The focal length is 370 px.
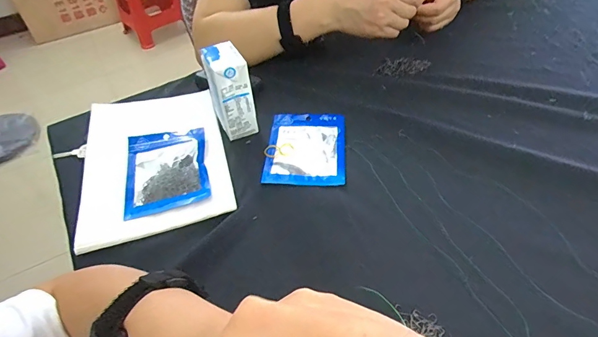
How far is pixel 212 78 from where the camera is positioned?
1.428 feet

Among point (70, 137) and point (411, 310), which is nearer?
point (411, 310)

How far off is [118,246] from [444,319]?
325 mm

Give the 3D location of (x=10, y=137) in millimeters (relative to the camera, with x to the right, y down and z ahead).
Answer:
(-1386, -150, 1778)

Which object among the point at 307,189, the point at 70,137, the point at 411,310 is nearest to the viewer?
the point at 411,310

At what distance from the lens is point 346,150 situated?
0.467 metres

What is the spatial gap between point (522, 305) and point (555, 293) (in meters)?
0.035

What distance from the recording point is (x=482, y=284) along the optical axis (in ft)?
1.088

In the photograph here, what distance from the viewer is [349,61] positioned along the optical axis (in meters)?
0.585

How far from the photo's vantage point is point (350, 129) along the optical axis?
1.608 feet

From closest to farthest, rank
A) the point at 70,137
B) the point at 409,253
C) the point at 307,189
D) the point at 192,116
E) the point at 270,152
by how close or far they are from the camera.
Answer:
the point at 409,253, the point at 307,189, the point at 270,152, the point at 70,137, the point at 192,116

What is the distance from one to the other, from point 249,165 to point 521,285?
0.307 meters

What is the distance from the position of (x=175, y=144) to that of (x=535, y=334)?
0.425 meters

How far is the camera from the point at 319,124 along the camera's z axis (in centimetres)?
49.8

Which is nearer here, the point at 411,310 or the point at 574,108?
the point at 411,310

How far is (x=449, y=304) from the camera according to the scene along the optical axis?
0.320 metres

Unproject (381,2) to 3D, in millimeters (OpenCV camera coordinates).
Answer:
(111, -225, 502)

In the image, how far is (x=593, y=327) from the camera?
30.4 cm

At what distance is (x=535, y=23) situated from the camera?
656 mm

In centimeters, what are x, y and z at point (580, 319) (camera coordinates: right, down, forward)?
(23.5, 12.6, 30.9)

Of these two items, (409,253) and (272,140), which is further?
(272,140)

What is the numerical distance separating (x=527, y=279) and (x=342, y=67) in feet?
1.253

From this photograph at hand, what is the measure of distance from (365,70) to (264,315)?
520 mm
